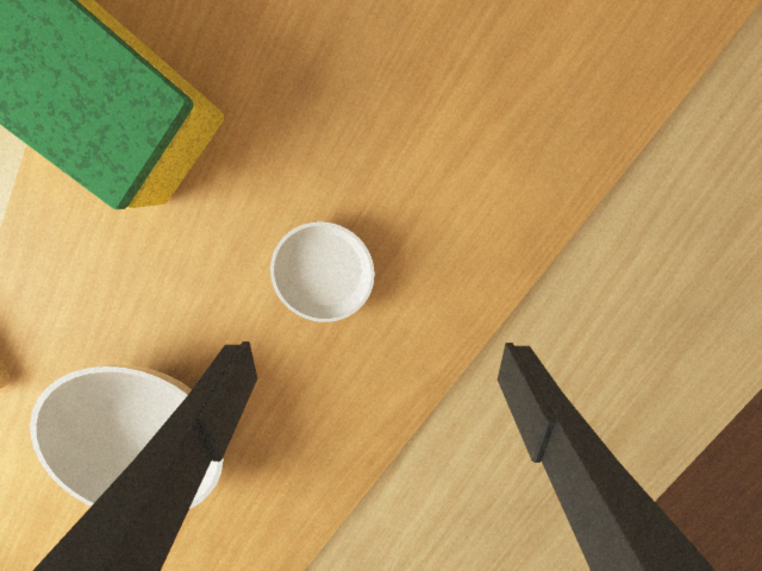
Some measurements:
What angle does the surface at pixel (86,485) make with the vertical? 26 deg.
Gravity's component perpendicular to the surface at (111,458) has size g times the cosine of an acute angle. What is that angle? 40 deg.
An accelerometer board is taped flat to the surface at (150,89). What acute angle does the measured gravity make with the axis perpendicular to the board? 0 deg.
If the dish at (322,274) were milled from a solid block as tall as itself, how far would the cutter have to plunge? 0.8 centimeters.
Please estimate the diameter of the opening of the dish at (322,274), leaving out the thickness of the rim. 5.1 centimeters.
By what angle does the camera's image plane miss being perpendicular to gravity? 17 deg.
